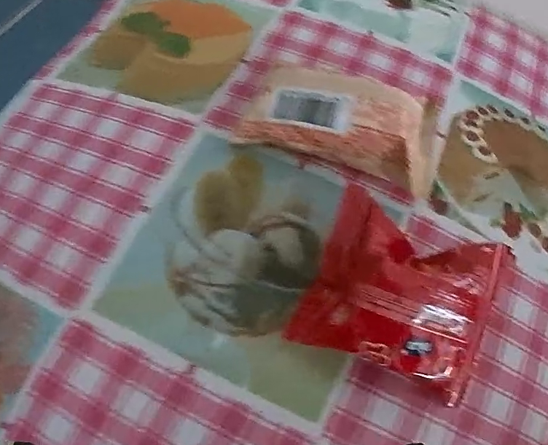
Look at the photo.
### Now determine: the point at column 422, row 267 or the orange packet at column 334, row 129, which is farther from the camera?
orange packet at column 334, row 129

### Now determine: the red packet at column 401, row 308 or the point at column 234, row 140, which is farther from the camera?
point at column 234, row 140

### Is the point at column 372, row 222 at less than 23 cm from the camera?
yes

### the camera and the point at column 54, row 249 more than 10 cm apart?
yes

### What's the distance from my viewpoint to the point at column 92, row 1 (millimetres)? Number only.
319

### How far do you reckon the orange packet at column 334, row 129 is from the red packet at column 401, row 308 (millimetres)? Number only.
93

